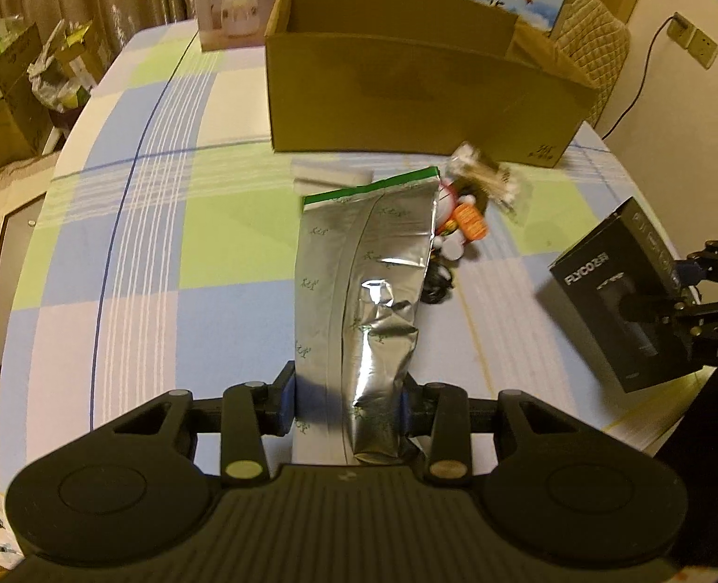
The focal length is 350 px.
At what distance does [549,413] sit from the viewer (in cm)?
8.0

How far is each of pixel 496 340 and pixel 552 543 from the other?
0.227m

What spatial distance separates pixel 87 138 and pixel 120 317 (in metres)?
0.278

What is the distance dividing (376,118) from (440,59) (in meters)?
0.083

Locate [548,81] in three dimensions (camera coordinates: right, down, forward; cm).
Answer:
(18.2, -19.7, 25.0)

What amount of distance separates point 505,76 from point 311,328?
0.279 metres

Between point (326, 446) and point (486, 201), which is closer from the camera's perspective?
point (326, 446)

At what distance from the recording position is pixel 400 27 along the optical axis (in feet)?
1.223

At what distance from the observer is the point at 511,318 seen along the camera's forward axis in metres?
0.263

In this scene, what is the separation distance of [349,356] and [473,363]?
0.477 ft

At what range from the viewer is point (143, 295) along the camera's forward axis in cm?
23.4

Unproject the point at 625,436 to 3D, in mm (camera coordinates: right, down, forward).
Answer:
(236, 129, 222)

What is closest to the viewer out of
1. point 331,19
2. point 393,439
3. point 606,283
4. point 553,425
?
point 553,425

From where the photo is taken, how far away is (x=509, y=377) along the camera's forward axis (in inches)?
9.43

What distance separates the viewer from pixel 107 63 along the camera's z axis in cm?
70.3

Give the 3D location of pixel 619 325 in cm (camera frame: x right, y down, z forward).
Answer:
(18.0, 2.4, 19.1)

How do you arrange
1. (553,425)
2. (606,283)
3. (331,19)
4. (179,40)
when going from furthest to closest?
(179,40) → (331,19) → (606,283) → (553,425)

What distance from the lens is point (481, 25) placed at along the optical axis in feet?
1.195

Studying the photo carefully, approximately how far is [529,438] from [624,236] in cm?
17.1

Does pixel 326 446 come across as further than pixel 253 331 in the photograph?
No

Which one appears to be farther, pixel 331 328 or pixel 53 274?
pixel 53 274

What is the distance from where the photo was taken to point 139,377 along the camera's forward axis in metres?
0.205

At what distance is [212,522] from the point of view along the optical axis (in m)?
0.044
